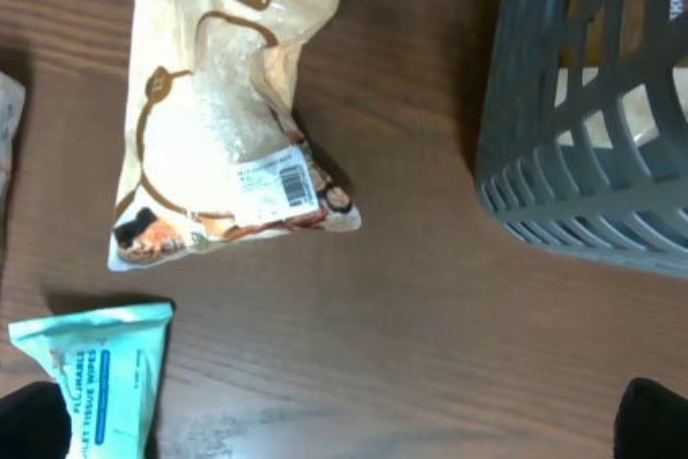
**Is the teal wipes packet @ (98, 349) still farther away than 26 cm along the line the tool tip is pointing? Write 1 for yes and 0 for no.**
0

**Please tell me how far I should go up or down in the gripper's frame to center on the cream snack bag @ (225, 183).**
4.2 cm down

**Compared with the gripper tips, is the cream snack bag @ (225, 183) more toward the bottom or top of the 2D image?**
top

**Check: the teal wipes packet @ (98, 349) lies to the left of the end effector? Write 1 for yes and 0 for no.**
1

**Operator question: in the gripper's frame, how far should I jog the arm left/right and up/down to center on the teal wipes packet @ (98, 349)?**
12.1 cm left and 11.8 cm down

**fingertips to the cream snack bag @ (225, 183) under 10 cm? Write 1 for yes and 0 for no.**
0

